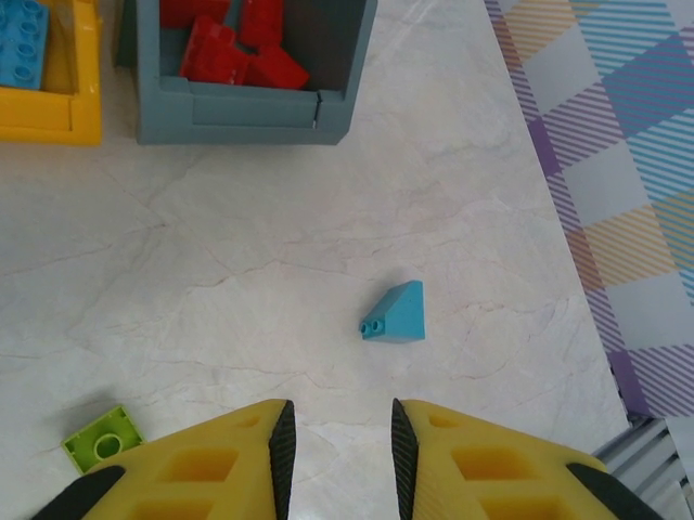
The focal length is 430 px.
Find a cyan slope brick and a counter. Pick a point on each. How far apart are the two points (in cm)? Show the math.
Cyan slope brick: pixel (396, 315), depth: about 32.6 cm
Counter: pixel (271, 249), depth: about 32.3 cm
Offset across the image: about 10.7 cm
Depth offset = 32.6 - 32.3 = 0.3 cm
Straight-line distance = sqrt(offset across the image^2 + depth offset^2) = sqrt(10.7^2 + 0.3^2) = 10.7 cm
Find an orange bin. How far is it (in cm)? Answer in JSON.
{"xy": [43, 130], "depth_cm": 23.4}
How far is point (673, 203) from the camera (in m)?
0.505
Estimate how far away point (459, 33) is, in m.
0.547
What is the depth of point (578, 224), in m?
0.598
